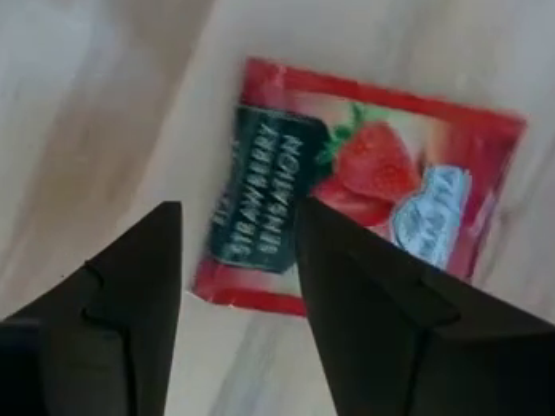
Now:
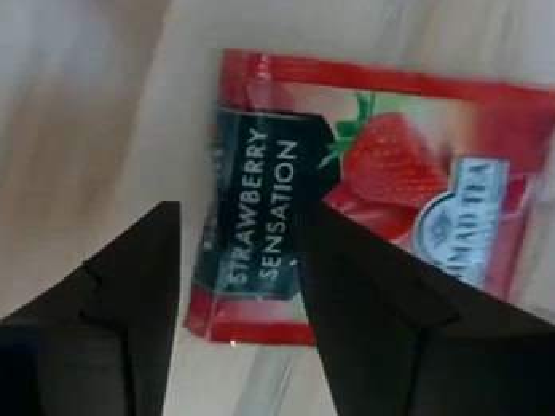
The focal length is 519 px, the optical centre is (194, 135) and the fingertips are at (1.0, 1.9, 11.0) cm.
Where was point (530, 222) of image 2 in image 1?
[489, 227]
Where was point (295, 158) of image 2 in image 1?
[299, 154]
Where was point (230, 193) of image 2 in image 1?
[241, 177]
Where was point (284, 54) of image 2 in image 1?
[297, 67]
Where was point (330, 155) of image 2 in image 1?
[326, 152]
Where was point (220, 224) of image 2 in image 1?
[231, 202]
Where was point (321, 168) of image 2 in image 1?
[318, 162]
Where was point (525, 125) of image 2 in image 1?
[488, 144]
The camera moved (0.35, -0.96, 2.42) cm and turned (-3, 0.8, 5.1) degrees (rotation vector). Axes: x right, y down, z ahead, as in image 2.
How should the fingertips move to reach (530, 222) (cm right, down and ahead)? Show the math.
Match in image 1: (489, 227)
Lens distortion: small
Corrected for the turn = (489, 227) rotated by (3, -0.8, -5.1) degrees = (483, 173)
Shift in y = 173 − 222 = -49 px
Pixels from centre = 173 − 135 = 38 px
Depth = (focal length × move down − pixels from centre × move ahead) ÷ shift = (519 × (-0.96) − 38 × 2.42) ÷ (-49) = (-498.24 − 91.96) ÷ (-49) = -590.2 ÷ (-49) = 12.0 cm
Right of the camera = (x − centre x) × depth ÷ focal length = (530 − 194) × 12.0 ÷ 519 = 7.8 cm
Down from the camera = (y − centre y) × depth ÷ focal length = (222 − 135) × 12.0 ÷ 519 = 2.0 cm
Offset = (right, down, depth) − fingertips = (7.8, 2.0, 12.0) − (1.0, 1.9, 11.0) = (6.8, 0.1, 1.0) cm
Between the fingers? no
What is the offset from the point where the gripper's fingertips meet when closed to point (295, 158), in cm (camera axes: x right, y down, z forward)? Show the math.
Match in image 1: (299, 154)
Lens distortion: small
Corrected for the turn = (299, 154) rotated by (3, -0.8, -5.1) degrees = (292, 118)
Shift in y = 118 − 158 = -40 px
Pixels from centre = 118 − 135 = -17 px
Depth = (focal length × move down − pixels from centre × move ahead) ÷ shift = (519 × (-0.96) − (-17) × 2.42) ÷ (-40) = (-498.24 − (-41.14)) ÷ (-40) = -457.1 ÷ (-40) = 11.4 cm
Right of the camera = (x − centre x) × depth ÷ focal length = (295 − 194) × 11.4 ÷ 519 = 2.2 cm
Down from the camera = (y − centre y) × depth ÷ focal length = (158 − 135) × 11.4 ÷ 519 = 0.5 cm
Offset = (right, down, depth) − fingertips = (2.2, 0.5, 11.4) − (1.0, 1.9, 11.0) = (1.2, -1.4, 0.4) cm
Between the fingers? maybe
